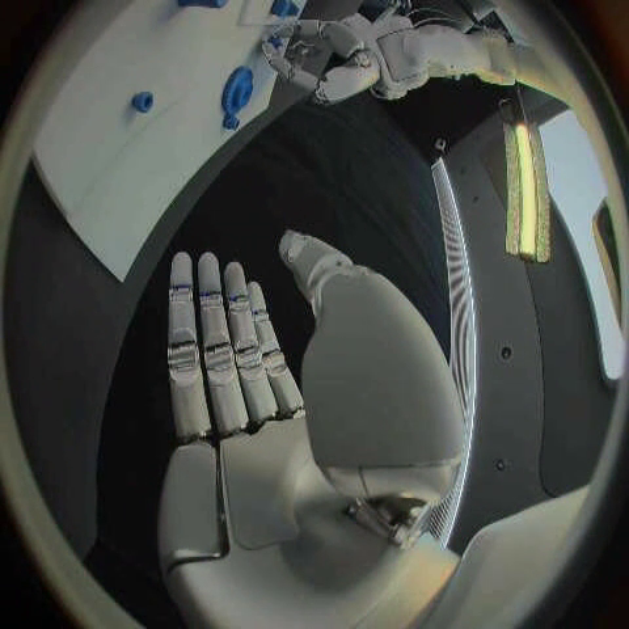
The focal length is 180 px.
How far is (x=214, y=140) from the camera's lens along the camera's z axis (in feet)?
0.644

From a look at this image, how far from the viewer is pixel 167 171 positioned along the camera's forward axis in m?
0.140

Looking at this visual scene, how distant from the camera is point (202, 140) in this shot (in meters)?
0.172

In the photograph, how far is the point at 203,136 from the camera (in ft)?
0.554
